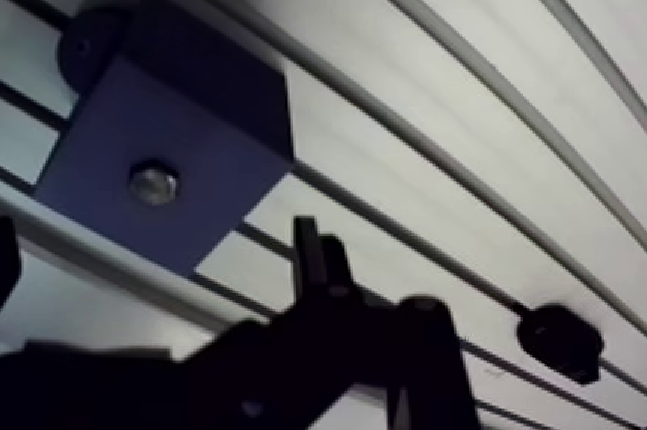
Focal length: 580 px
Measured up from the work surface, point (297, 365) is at 18.0 cm.
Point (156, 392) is 19.1 cm above the work surface.
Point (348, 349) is 17.3 cm above the work surface.
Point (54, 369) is 18.6 cm above the work surface.
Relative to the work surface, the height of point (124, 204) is 7.1 cm.
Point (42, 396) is 19.3 cm above the work surface.
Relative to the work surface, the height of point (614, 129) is 0.0 cm.
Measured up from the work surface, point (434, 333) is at 17.3 cm.
